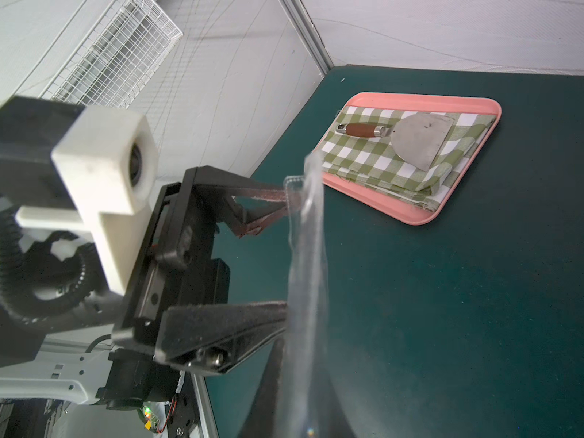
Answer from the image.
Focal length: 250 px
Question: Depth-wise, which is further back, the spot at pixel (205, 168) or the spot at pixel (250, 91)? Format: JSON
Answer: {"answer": "spot at pixel (250, 91)"}

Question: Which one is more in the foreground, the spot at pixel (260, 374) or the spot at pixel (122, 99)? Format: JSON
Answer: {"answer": "spot at pixel (260, 374)"}

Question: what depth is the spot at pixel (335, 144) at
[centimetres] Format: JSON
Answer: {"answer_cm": 54.2}

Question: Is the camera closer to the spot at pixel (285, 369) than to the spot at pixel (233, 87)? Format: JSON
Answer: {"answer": true}

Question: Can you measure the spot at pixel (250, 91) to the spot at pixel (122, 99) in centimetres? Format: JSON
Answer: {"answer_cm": 29.0}

